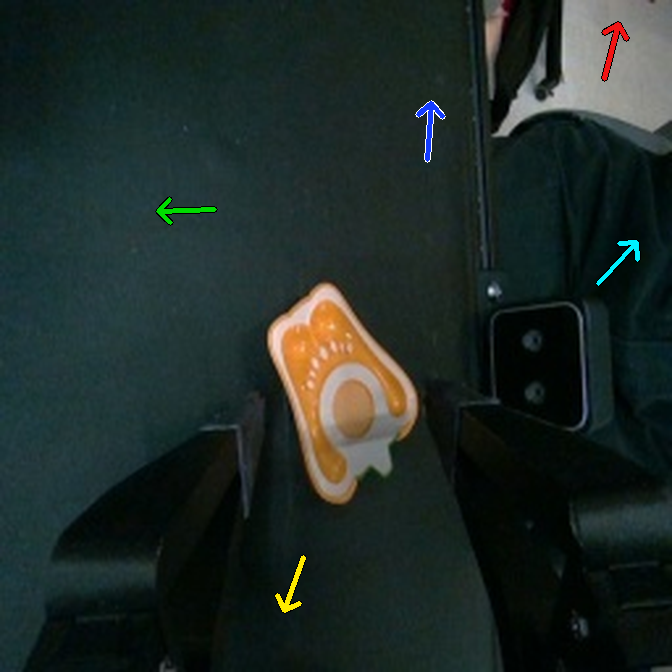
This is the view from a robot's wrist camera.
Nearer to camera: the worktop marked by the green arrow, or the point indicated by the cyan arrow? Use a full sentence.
In this photo, of the worktop marked by the green arrow and the point indicated by the cyan arrow, the one closer to the camera is the worktop marked by the green arrow.
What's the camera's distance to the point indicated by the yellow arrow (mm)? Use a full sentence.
The range from the camera to the point indicated by the yellow arrow is 177 mm.
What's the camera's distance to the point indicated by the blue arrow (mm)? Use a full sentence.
Judging by eye, the point indicated by the blue arrow is 212 mm from the camera.
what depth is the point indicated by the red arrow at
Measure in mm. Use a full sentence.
Seen from the camera, the point indicated by the red arrow lies at a depth of 1414 mm.
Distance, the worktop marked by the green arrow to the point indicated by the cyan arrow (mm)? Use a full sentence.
The estimated distance from the point indicated by the cyan arrow to the worktop marked by the green arrow is 489 mm.
